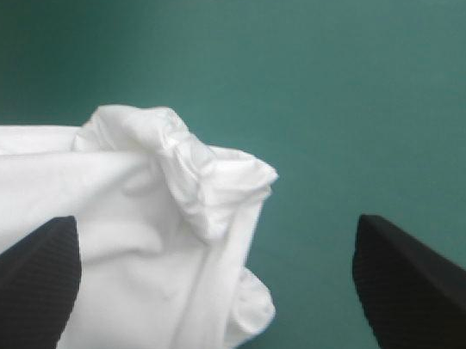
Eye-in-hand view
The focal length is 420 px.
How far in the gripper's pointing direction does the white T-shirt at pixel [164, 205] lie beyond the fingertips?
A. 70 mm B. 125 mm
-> B. 125 mm
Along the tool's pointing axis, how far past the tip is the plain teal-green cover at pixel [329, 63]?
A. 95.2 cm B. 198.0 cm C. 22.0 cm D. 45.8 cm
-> C. 22.0 cm
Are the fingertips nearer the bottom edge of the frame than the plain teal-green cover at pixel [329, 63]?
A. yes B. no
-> A. yes
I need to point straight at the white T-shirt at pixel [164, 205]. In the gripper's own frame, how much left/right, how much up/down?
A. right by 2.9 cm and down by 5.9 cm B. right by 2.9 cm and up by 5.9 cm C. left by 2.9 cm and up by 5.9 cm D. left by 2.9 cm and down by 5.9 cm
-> D. left by 2.9 cm and down by 5.9 cm
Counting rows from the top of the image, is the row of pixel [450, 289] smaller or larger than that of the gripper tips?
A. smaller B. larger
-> B. larger
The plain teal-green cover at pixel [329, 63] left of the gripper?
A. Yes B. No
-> B. No
